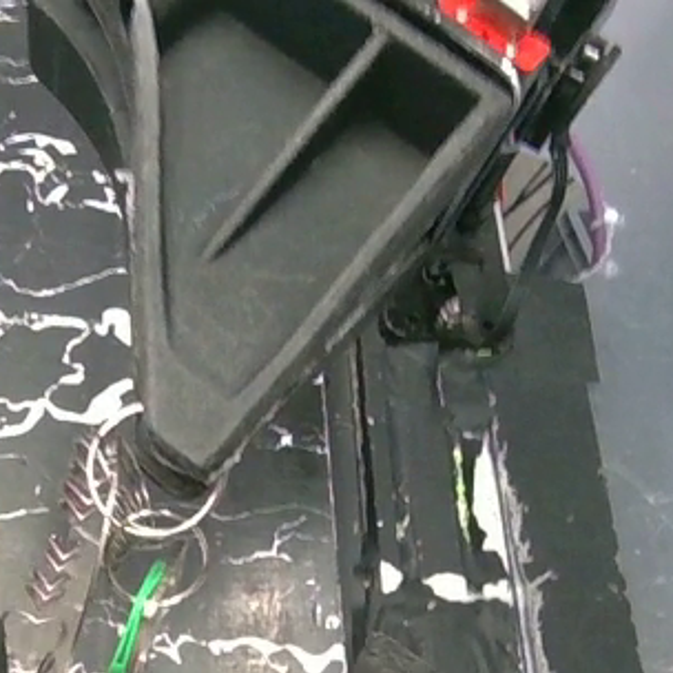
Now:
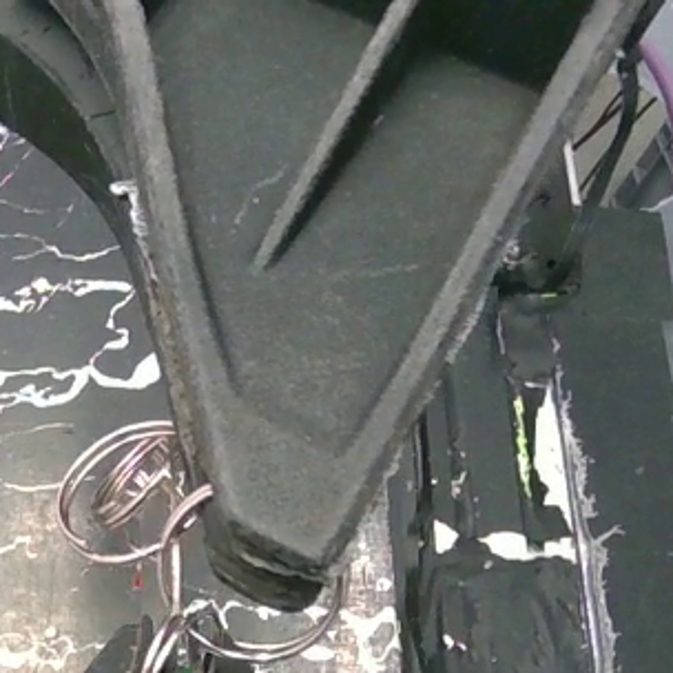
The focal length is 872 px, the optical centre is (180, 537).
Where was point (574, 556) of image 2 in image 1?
[511, 599]
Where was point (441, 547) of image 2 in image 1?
[387, 588]
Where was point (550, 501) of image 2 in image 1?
[488, 546]
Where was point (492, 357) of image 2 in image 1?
[433, 409]
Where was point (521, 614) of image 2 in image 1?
[463, 653]
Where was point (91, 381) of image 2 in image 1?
[46, 414]
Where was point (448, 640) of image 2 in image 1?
out of view
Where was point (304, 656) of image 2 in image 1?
out of view
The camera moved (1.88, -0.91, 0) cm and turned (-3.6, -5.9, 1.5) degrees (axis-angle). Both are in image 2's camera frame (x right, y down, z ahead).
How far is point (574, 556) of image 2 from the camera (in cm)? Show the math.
Match in image 1: (511, 599)
Lens distortion: small
With the camera's turn undone = (511, 599) rotated by (3.6, 5.9, -1.5) degrees = (618, 535)
Disparity in x = 618 - 574 = 44 px
Pixels from centre = 618 - 180 = 438 px
Depth = (focal length * move right - pixels from centre * move ahead) / disparity = (872 * 1.88 - 438 * 0) / 44 = (1639.36 - 0) / 44 = 1639.36 / 44 = 37.3 cm
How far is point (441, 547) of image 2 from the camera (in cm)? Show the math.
Match in image 1: (387, 588)
Lens distortion: small
With the camera's turn undone = (387, 588) rotated by (3.6, 5.9, -1.5) degrees = (485, 527)
Disparity in x = 485 - 441 = 44 px
Pixels from centre = 485 - 180 = 305 px
Depth = (focal length * move right - pixels from centre * move ahead) / disparity = (872 * 1.88 - 305 * 0) / 44 = (1639.36 - 0) / 44 = 1639.36 / 44 = 37.3 cm
